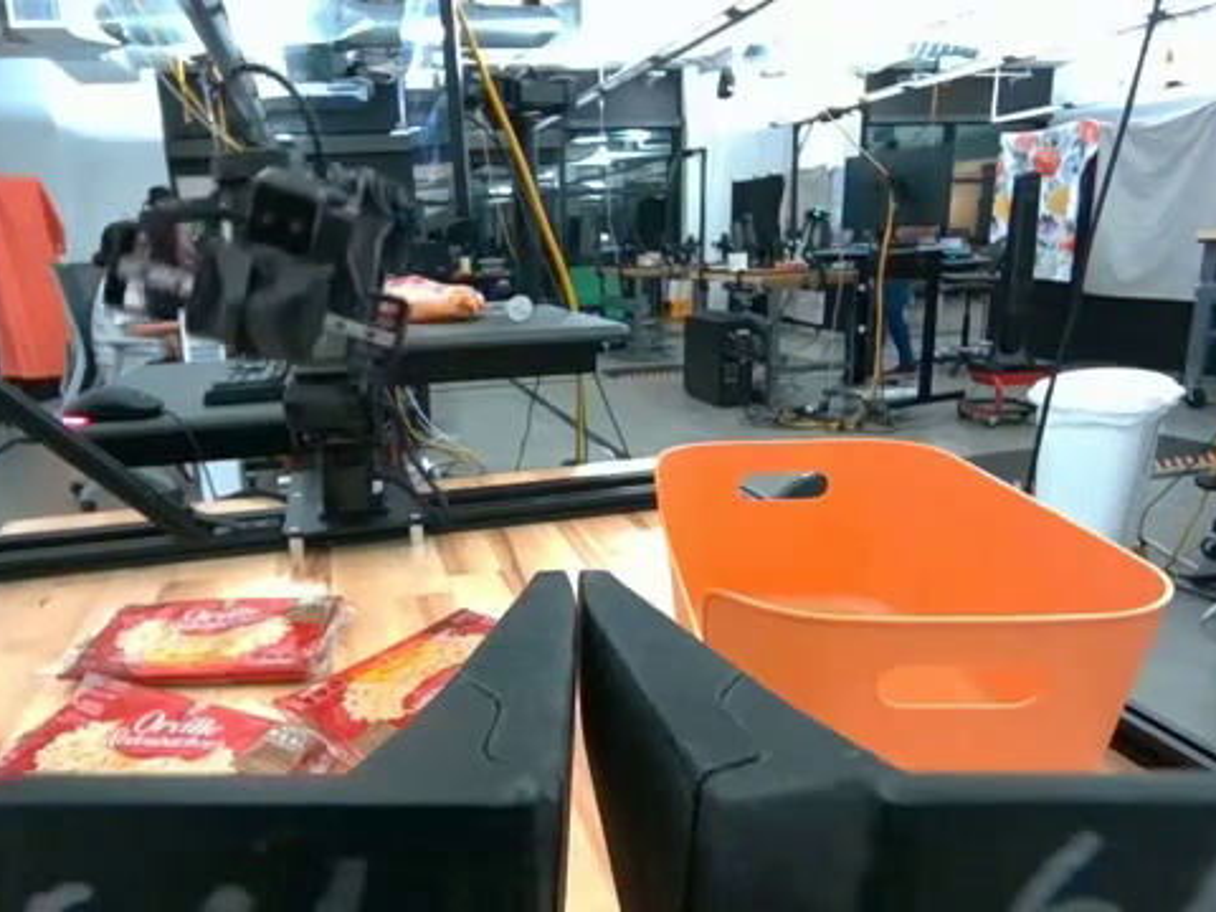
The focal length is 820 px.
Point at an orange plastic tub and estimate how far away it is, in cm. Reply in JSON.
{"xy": [882, 647], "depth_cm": 30.6}
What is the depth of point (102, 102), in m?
4.584
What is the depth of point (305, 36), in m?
4.415
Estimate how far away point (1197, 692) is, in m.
2.012
